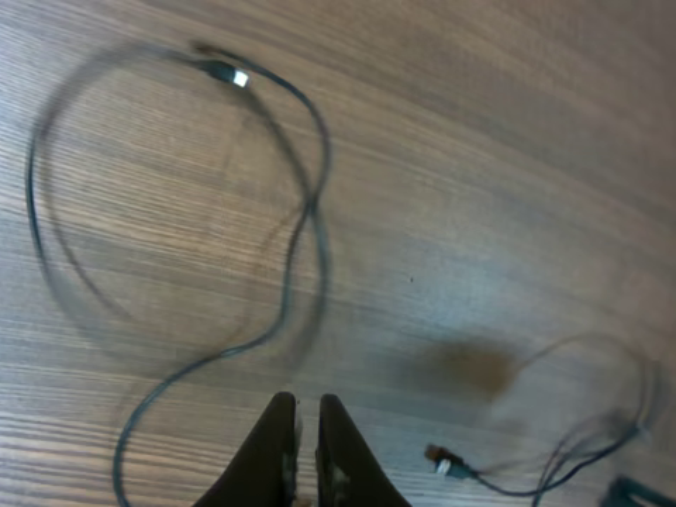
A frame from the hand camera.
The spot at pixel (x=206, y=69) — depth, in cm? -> 28.2 centimeters
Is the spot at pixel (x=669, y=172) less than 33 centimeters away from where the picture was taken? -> No
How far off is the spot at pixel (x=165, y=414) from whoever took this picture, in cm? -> 30.3 centimeters
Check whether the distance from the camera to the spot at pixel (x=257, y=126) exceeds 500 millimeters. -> No
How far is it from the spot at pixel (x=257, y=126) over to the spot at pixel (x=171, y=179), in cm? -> 6.6 centimeters
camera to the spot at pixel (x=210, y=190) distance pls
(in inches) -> 11.6 inches
